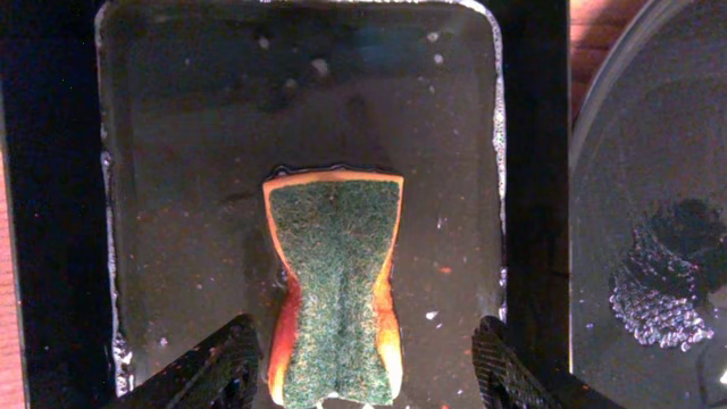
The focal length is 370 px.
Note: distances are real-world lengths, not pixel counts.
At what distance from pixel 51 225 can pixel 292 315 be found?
84mm

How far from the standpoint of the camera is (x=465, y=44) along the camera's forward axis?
0.17 metres

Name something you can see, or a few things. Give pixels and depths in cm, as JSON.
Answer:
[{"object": "green-topped orange sponge", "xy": [337, 283], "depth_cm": 13.5}, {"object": "small rectangular tray", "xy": [193, 135], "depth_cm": 15.0}]

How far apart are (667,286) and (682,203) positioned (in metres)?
0.04

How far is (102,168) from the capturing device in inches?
5.68

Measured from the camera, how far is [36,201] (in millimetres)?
113

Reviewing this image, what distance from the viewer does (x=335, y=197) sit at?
133 millimetres

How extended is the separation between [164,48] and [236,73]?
0.03m

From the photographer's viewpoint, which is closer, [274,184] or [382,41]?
[274,184]

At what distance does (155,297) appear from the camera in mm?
151

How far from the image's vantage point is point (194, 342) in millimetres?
155

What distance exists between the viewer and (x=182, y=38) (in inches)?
5.76

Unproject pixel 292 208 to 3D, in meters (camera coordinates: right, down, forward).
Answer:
(-0.026, 0.001, 0.131)

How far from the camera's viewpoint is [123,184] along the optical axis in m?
0.15

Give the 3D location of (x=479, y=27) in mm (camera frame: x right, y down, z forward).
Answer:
(51, -81, 167)

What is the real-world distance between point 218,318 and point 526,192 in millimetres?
145

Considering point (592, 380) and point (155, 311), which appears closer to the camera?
point (155, 311)

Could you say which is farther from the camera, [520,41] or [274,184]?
[520,41]
